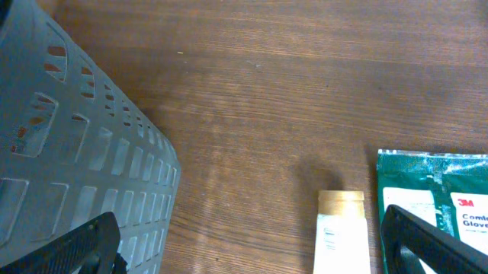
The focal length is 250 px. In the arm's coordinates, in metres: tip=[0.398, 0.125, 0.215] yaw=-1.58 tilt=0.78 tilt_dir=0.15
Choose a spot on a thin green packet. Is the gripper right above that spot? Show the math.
Thin green packet: pixel (432, 183)
Going straight down, the gripper lands at: (272, 220)
Gap right in the picture ≈ 0.185 m
Gap up in the picture ≈ 0.042 m
Picture right, in the arm's axes = (cos(yaw), sin(yaw)) = (cos(-1.58), sin(-1.58)) = (-0.009, -1.000)
Picture up, in the arm's axes = (-sin(yaw), cos(yaw)) = (1.000, -0.009)
Move = gap right · picture right + gap up · picture up = 0.185 · (-0.009, -1.000) + 0.042 · (1.000, -0.009) = (0.040, -0.185) m
Target = tip + move = (0.398, 0.125) + (0.040, -0.185) = (0.438, -0.060) m
Length of the move = √(0.040² + (-0.185)²) = 0.189 m
Lined up (within 0.02 m)? 0.189 ≥ 0.02, so no
